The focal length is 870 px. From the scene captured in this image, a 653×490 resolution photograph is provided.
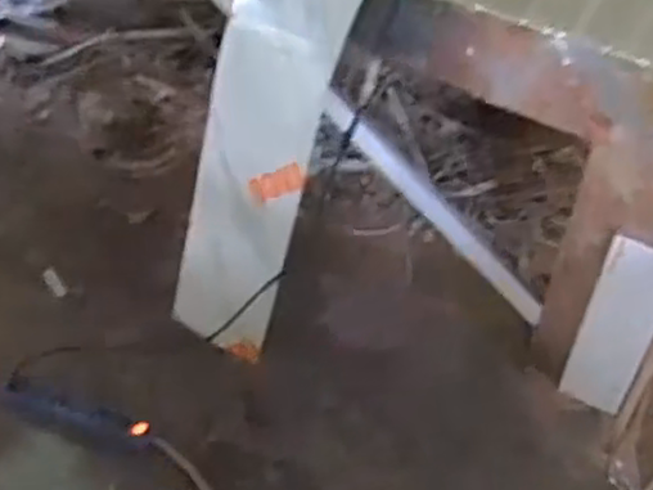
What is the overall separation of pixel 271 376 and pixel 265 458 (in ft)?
0.519

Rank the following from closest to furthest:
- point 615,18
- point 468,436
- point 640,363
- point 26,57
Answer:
point 615,18 < point 640,363 < point 468,436 < point 26,57

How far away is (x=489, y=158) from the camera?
2284 mm

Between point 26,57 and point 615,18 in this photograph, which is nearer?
point 615,18

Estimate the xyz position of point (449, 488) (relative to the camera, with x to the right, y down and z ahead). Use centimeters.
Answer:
(24.0, 47.9, 167.8)

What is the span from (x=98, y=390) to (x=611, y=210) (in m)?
1.012

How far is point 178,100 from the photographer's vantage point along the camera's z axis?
2330 mm

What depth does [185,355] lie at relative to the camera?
68.46 inches

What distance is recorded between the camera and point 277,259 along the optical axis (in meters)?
1.510

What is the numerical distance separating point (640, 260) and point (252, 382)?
755mm

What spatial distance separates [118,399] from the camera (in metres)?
1.698

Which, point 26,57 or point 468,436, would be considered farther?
point 26,57

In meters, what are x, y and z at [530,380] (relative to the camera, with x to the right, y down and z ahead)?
(0.413, 0.274, 1.727)

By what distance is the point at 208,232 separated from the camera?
1632 mm

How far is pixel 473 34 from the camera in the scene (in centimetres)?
134.9

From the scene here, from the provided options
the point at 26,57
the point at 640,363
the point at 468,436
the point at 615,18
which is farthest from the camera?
the point at 26,57

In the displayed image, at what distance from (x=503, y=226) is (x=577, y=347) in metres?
0.496

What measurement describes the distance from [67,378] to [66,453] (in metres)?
0.163

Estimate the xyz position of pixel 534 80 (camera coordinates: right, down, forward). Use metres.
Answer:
(0.316, -0.250, 1.326)

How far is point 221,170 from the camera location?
5.174ft

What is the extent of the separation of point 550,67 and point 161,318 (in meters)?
0.944

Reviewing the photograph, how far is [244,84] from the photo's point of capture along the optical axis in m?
1.468
